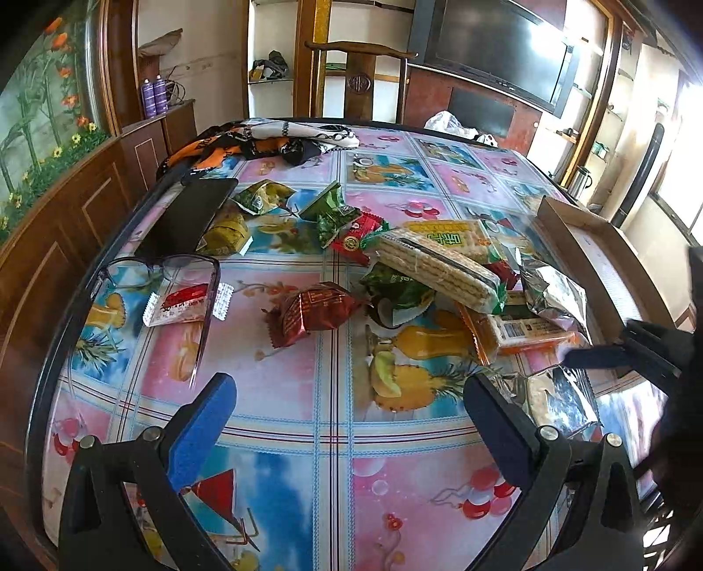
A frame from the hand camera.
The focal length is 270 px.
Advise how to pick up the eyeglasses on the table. Grip them gently by the frame and avoid touching or squeezing the lenses.
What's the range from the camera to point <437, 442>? roughly 14.7 cm
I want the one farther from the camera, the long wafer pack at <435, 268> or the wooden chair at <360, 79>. the wooden chair
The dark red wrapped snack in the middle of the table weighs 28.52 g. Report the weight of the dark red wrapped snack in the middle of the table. 28.52 g
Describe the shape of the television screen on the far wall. Flat and rectangular
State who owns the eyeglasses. Can't tell from the photo.
